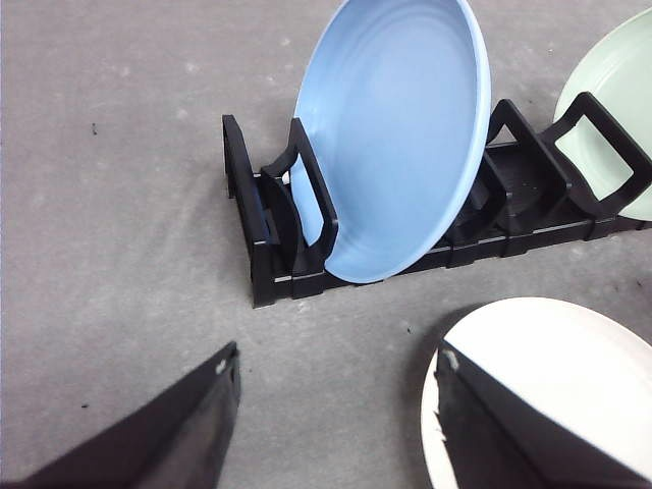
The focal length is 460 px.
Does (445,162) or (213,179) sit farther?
(213,179)

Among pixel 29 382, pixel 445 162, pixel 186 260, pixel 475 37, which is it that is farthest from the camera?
pixel 186 260

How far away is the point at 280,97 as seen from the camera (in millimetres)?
490

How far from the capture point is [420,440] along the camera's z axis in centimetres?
30.4

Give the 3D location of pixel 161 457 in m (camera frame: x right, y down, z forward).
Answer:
(-0.030, 0.036, 0.078)

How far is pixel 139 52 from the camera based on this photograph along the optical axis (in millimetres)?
499

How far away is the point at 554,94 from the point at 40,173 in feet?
1.773

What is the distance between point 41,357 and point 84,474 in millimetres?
279

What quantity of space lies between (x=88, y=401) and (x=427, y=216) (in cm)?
23.7

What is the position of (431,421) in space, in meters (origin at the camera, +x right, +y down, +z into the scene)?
(0.060, 0.115, 0.301)

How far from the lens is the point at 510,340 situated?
0.342 metres

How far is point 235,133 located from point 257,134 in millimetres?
117

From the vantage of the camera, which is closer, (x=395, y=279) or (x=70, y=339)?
(x=70, y=339)

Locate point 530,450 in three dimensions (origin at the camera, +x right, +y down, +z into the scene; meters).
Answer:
(0.032, 0.034, 0.077)

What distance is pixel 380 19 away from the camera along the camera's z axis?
1.082 feet

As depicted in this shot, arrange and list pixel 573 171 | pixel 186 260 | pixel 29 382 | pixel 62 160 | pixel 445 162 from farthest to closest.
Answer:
1. pixel 573 171
2. pixel 62 160
3. pixel 186 260
4. pixel 29 382
5. pixel 445 162

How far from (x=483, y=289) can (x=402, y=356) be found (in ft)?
0.314

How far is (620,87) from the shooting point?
446mm

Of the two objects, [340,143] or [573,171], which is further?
[573,171]

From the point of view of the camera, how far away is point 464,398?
10.1cm

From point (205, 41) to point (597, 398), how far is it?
1.703ft

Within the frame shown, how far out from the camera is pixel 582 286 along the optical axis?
397 millimetres

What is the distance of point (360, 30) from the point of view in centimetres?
34.4
